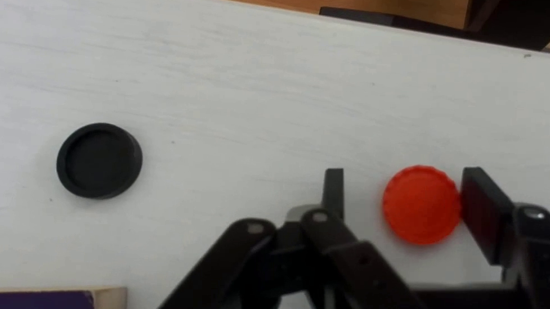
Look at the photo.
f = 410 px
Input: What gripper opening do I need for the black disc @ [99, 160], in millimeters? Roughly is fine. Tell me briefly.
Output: Looks like 33 mm.
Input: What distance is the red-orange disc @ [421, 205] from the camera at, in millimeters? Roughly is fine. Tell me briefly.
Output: About 168 mm.
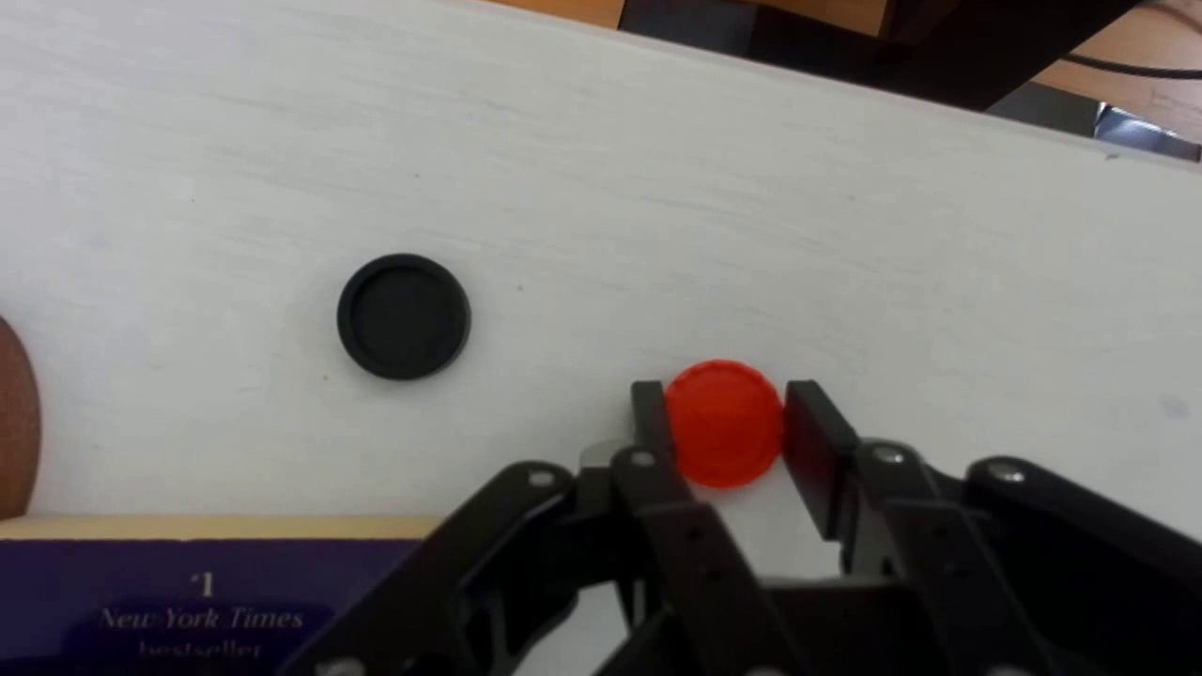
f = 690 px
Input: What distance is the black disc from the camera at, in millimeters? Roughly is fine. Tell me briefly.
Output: About 171 mm.
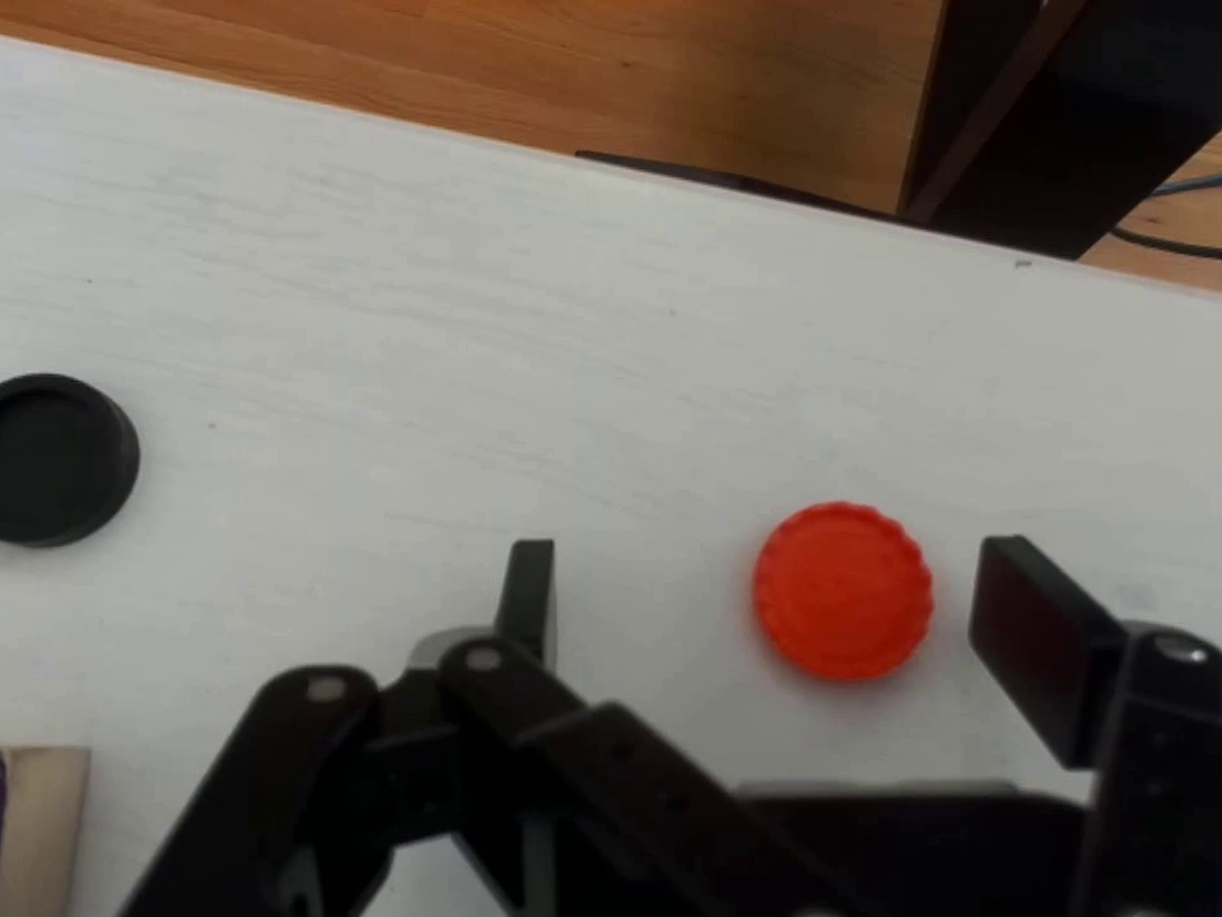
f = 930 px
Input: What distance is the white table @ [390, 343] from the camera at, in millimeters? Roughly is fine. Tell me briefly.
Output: About 182 mm.
